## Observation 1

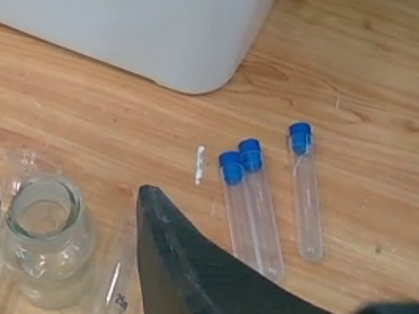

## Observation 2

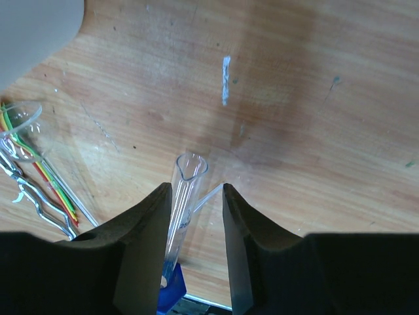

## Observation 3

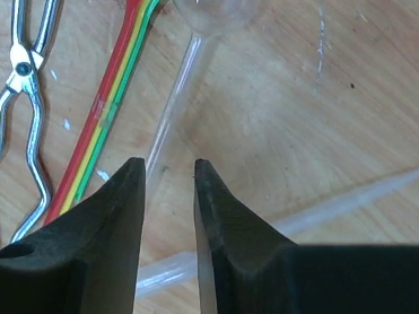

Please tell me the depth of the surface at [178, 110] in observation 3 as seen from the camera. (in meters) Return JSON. {"result_m": 0.177}
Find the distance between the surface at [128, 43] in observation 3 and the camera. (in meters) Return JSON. {"result_m": 0.163}
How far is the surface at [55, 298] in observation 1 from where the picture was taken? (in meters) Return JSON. {"result_m": 0.306}
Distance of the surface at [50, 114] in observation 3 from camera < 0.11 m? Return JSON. {"result": false}
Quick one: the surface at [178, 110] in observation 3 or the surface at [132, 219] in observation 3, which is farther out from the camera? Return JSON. {"result": "surface at [178, 110] in observation 3"}
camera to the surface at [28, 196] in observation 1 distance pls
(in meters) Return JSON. {"result_m": 0.263}
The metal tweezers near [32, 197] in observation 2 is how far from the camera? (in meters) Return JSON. {"result_m": 0.239}
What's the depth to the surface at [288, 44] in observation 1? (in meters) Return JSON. {"result_m": 0.426}
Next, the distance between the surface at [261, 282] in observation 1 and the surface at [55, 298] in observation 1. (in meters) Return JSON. {"result_m": 0.235}
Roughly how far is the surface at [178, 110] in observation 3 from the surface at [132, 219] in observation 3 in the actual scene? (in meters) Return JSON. {"result_m": 0.061}
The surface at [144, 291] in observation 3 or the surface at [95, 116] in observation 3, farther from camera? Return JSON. {"result": "surface at [144, 291] in observation 3"}
